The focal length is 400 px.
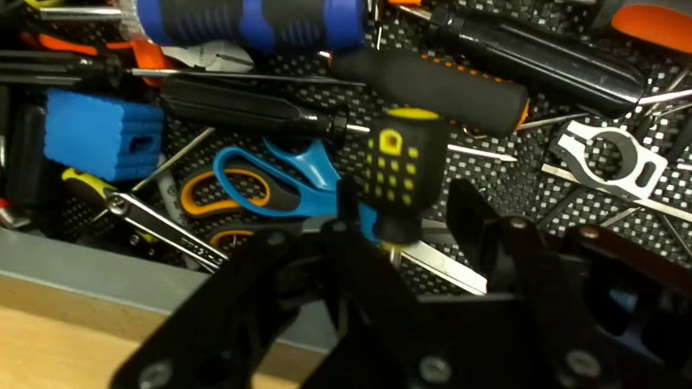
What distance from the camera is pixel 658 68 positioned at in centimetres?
24.4

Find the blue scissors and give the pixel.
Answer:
(316, 202)

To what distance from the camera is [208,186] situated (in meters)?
0.30

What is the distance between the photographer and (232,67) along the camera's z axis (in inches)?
10.30

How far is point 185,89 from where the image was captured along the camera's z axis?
0.26 m

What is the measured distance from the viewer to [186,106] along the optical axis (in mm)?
260

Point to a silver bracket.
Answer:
(637, 161)

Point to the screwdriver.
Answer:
(405, 162)

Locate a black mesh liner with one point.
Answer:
[503, 189]

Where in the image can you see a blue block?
[102, 135]
